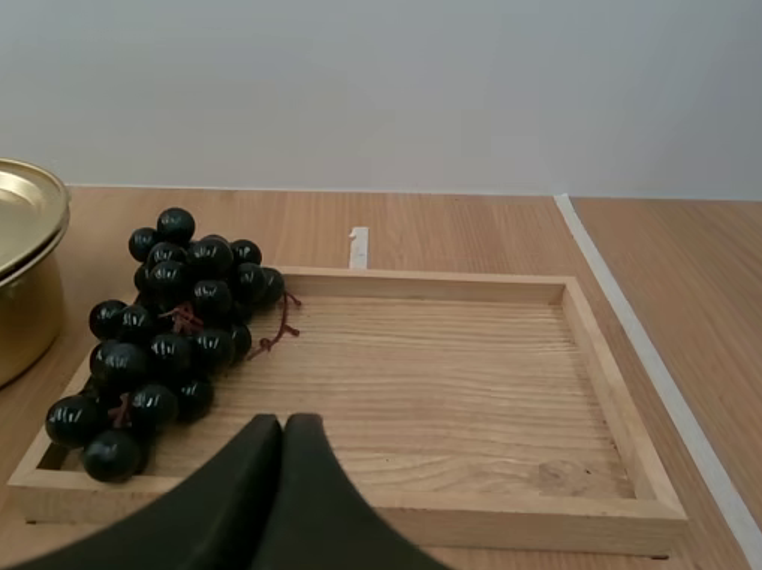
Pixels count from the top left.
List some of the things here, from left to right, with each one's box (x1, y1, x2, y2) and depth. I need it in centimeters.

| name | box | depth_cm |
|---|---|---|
| wooden tray | [9, 268, 686, 555] | 27.8 |
| black grape bunch | [45, 206, 301, 483] | 25.4 |

